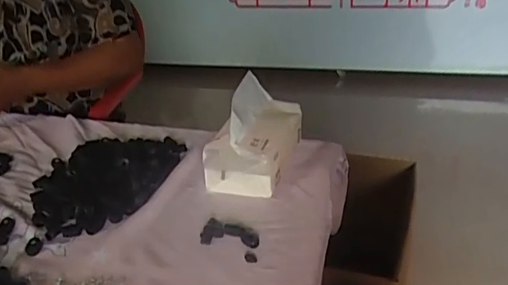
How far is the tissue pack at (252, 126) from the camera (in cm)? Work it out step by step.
Opposite edges: (261, 85), (207, 190)
Real size: about 16.3 cm
Apparent size = sqrt((261 - 207)^2 + (190 - 85)^2) = 118 px
Focal length: about 500 px
Distance from the camera = focal length * real size / apparent size = 500 * 16.3 / 118 = 69.1 cm
